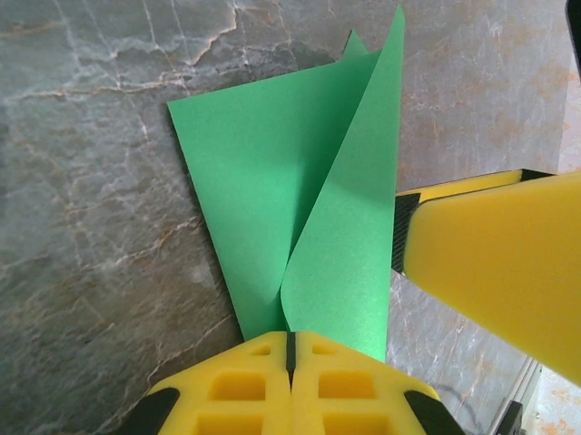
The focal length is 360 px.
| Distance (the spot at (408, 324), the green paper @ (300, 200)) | 11 cm |
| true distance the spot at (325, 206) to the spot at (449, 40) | 13 cm |
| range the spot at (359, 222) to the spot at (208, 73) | 6 cm |
